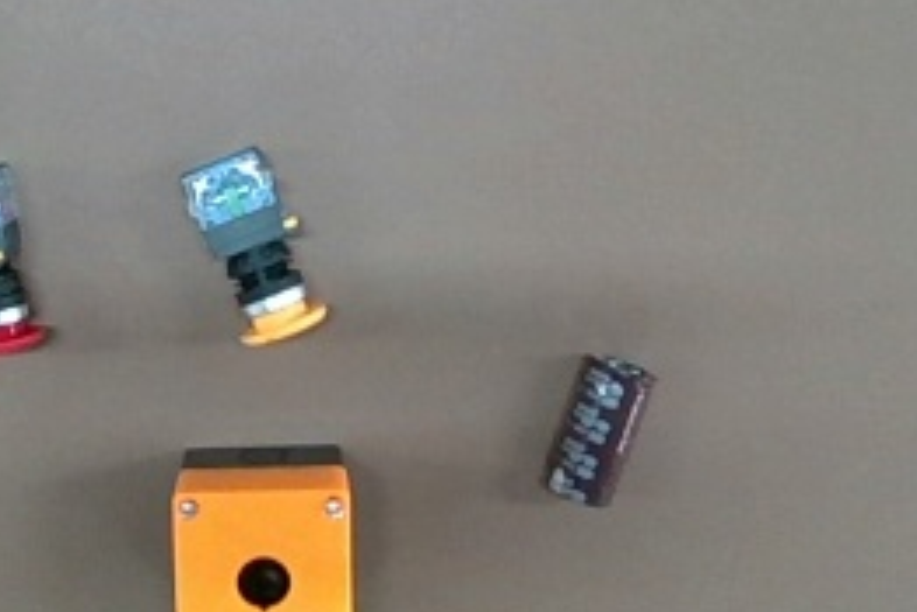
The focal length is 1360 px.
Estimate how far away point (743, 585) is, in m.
0.625
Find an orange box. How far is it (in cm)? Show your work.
Location: (257, 512)
Edge pixels: (176, 559), (351, 559)
Size in the image = 351 − 176 = 175 px
Actual size ≈ 7.1 cm
Depth = focal length × actual size / size in the image = 1360 × 7.1 / 175 = 55.2 cm
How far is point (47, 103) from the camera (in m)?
0.581
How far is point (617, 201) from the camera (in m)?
0.595
